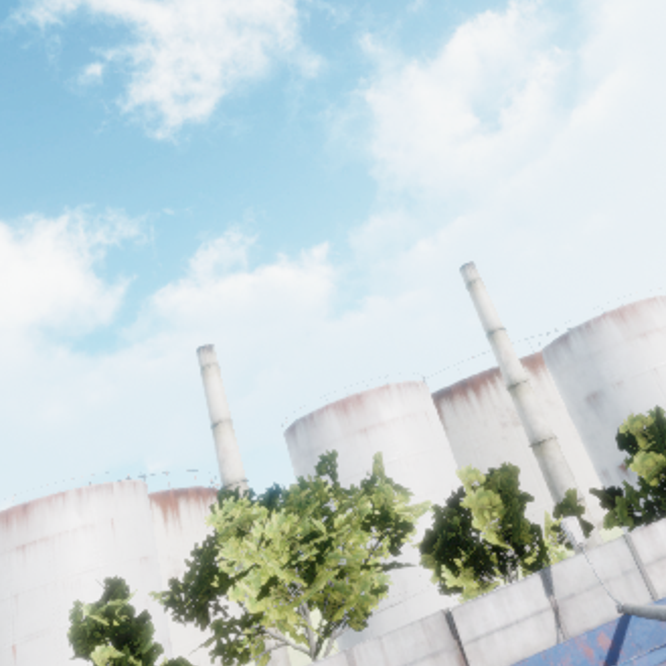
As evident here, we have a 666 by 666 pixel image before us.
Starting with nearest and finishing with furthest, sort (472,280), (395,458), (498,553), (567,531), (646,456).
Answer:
(567,531), (498,553), (646,456), (395,458), (472,280)

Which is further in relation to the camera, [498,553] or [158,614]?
[158,614]

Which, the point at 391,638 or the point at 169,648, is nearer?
the point at 391,638

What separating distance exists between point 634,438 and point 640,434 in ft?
0.96

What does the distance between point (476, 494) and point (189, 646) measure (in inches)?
3091

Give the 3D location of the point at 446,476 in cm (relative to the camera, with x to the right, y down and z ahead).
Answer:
(914, 1082, 5317)

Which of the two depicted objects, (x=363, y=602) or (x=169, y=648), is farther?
(x=169, y=648)

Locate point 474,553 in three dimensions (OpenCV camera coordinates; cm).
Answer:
(471, 693, 2240)

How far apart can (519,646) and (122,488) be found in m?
40.7

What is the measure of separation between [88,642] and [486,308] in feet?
130

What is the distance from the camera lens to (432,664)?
2052cm

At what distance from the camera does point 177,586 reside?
26163mm

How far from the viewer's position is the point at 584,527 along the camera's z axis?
78.9 ft

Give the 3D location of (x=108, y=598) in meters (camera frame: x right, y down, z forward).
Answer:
(-7.87, 9.15, 26.18)

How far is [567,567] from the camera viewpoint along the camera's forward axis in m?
21.2

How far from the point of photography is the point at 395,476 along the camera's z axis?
5128cm

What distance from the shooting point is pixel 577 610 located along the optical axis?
68.2 ft

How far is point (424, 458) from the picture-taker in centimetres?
5255

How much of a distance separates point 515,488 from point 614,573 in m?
4.31

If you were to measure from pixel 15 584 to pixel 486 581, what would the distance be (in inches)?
1535

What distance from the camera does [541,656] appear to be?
1787cm

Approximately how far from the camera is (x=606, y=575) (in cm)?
2104

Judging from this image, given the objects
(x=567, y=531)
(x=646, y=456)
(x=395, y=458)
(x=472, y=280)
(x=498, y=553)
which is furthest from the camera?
(x=472, y=280)
